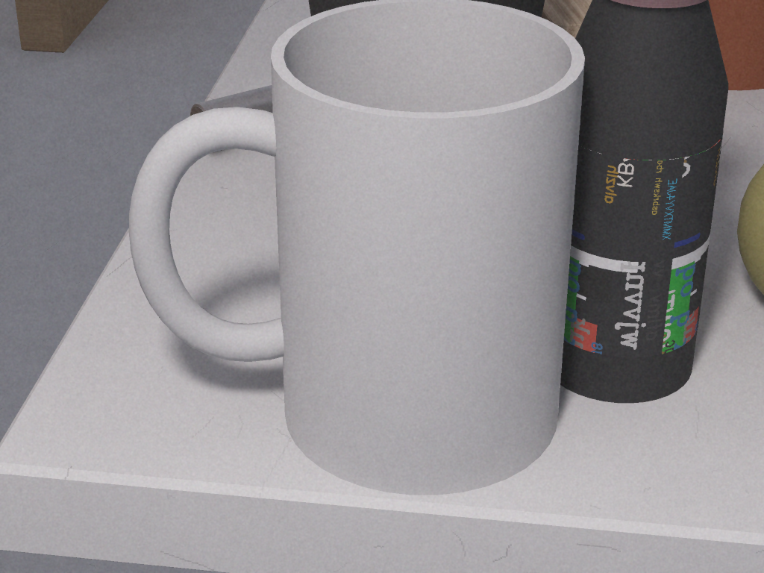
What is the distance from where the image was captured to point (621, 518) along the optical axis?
1.213 feet

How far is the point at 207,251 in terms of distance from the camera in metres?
0.482

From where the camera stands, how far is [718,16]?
57.3 cm

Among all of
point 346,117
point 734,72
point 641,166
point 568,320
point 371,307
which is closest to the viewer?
point 346,117

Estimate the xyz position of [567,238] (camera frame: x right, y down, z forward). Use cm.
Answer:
(4.5, -1.2, 36.6)

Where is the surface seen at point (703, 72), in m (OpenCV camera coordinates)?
(0.079, -0.052, 0.368)

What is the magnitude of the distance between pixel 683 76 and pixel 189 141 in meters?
0.120

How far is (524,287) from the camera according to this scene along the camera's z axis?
35.5 centimetres

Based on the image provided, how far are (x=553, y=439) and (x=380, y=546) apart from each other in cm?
5.4

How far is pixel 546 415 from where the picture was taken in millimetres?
386

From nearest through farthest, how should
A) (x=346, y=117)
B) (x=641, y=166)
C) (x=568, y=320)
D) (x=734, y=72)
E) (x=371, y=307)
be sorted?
1. (x=346, y=117)
2. (x=371, y=307)
3. (x=641, y=166)
4. (x=568, y=320)
5. (x=734, y=72)

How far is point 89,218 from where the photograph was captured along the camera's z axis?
223.8 centimetres

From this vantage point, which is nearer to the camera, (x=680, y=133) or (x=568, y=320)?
(x=680, y=133)

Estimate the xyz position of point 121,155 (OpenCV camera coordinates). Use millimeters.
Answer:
(-417, -210, 2421)

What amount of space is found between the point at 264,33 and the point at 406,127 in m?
0.330

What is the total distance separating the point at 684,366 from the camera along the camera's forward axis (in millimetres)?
414

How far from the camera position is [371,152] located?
13.02 inches

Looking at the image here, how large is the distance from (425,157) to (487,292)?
39mm

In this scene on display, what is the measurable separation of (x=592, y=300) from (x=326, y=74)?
9.2 cm

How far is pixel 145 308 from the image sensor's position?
453 mm

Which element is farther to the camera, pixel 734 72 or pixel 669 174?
pixel 734 72

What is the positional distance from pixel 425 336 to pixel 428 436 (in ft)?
0.095
